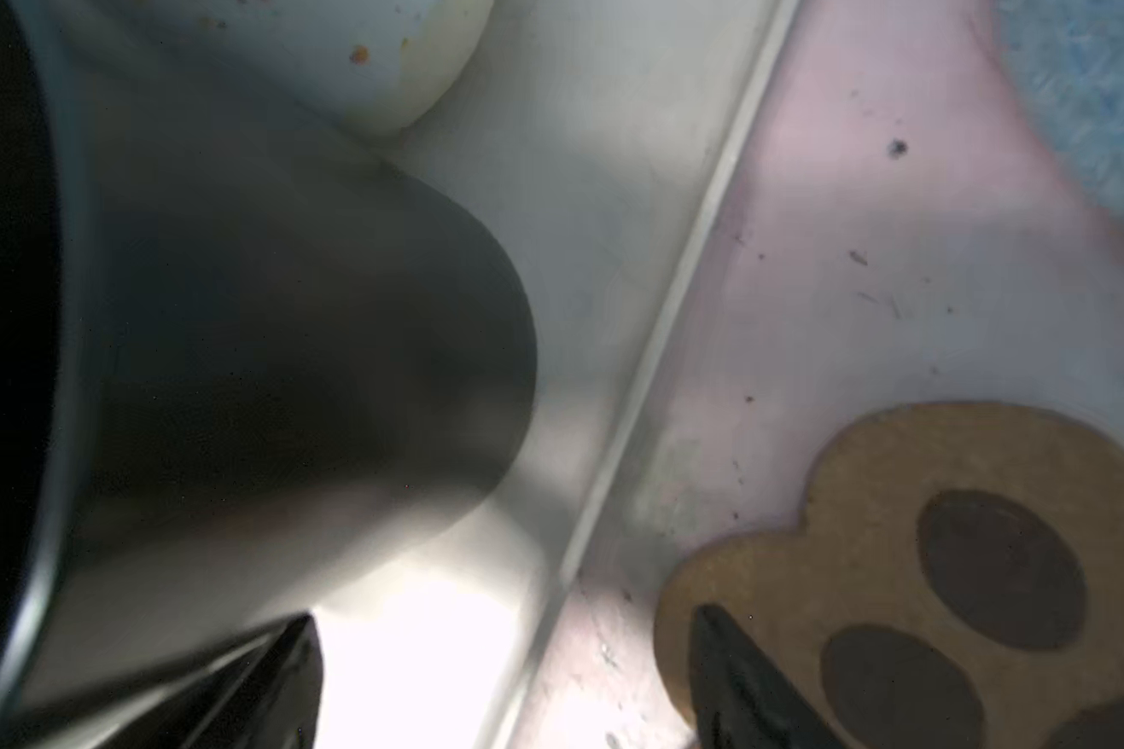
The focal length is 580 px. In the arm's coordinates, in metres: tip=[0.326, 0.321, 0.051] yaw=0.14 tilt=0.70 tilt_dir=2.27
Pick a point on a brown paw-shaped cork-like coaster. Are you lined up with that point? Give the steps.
Brown paw-shaped cork-like coaster: at (846, 511)
Spot straight below the gripper: (555, 578)
Gap right in the picture ≈ 0.055 m
Gap up in the picture ≈ 0.017 m
Picture right, in the arm's axes = (cos(yaw), sin(yaw)) = (cos(0.14), sin(0.14)) = (0.990, 0.140)
Picture up, in the arm's axes = (-sin(yaw), cos(yaw)) = (-0.140, 0.990)
Move = gap right × picture right + gap up × picture up = 0.055 × (0.990, 0.140) + 0.017 × (-0.140, 0.990) = (0.052, 0.025) m
Target = tip + move = (0.326, 0.321) + (0.052, 0.025) = (0.378, 0.346) m
Distance to move = √(0.052² + 0.025²) = 0.058 m
Lined up (within 0.02 m)? 0.058 ≥ 0.02, so no
